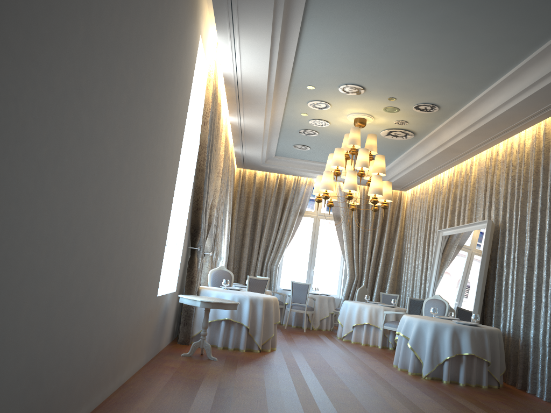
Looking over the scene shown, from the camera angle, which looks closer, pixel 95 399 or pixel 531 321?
pixel 95 399

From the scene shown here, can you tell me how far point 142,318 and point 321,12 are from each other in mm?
4013

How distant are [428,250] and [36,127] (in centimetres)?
1079

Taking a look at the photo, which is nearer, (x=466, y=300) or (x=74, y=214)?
(x=74, y=214)

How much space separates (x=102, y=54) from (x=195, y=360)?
4.30 metres

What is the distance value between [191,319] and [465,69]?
531 centimetres

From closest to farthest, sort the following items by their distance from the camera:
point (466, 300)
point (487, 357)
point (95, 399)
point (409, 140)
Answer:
point (95, 399) < point (487, 357) < point (466, 300) < point (409, 140)

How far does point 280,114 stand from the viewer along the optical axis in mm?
9266

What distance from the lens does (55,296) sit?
2639 millimetres

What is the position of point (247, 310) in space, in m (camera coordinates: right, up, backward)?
(-0.43, -1.58, -7.24)

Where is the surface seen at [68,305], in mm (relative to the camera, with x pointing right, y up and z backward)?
(-1234, -591, -2839)

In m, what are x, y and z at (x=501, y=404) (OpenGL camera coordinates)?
(2.76, -2.43, -5.84)

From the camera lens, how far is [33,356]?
2.46 metres

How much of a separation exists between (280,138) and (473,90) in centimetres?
486

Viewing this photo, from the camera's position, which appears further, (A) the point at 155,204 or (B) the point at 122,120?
(A) the point at 155,204

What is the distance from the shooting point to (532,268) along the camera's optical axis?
732cm

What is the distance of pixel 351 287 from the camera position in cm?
1332

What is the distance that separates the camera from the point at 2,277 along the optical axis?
2046 millimetres

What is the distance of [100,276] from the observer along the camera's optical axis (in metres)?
3.37

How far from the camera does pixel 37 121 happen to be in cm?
216

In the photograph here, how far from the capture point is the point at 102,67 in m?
2.86

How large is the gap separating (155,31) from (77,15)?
5.11 feet

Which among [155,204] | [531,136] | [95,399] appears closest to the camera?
[95,399]
